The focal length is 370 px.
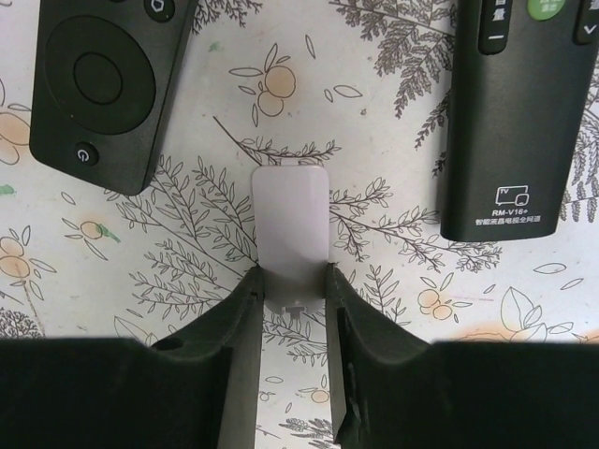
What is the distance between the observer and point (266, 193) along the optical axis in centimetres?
13.2

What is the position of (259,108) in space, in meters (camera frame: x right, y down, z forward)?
(-0.013, -0.040, 0.122)

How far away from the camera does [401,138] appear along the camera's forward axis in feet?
0.41

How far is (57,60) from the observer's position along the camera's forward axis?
4.10 inches

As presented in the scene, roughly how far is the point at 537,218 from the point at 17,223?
192 millimetres

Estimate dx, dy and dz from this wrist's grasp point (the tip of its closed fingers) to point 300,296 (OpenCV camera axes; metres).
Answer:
(0.002, 0.009, 0.003)

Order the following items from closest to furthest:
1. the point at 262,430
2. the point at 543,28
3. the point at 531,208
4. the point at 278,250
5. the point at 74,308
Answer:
the point at 543,28, the point at 531,208, the point at 278,250, the point at 74,308, the point at 262,430

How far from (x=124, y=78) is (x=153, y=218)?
2.11 inches

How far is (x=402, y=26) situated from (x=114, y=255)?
0.14 meters

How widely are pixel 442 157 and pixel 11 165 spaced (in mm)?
155

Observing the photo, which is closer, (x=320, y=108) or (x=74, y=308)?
(x=320, y=108)

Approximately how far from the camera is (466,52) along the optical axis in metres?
0.10

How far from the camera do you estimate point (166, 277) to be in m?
0.15

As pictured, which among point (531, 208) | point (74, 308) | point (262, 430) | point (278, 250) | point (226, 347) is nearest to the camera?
point (226, 347)

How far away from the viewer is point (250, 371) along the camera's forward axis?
0.312 ft

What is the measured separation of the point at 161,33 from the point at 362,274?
0.358 feet

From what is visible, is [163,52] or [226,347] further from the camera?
[163,52]

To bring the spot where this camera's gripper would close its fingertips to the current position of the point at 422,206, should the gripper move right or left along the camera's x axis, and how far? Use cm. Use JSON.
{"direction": "right", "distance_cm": 4.7}

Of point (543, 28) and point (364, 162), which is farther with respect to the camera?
point (364, 162)

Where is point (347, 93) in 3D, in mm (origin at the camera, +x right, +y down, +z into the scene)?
(15, -44, 119)

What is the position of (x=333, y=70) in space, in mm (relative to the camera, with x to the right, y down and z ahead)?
(11, -50, 116)

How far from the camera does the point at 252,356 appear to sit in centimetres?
9.7

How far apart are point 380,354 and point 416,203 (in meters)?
0.08

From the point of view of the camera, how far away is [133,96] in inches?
4.25

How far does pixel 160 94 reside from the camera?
0.356 feet

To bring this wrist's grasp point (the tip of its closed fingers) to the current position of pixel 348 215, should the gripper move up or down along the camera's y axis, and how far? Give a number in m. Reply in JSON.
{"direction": "up", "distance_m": 0.024}

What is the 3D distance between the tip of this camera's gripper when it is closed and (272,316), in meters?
0.03
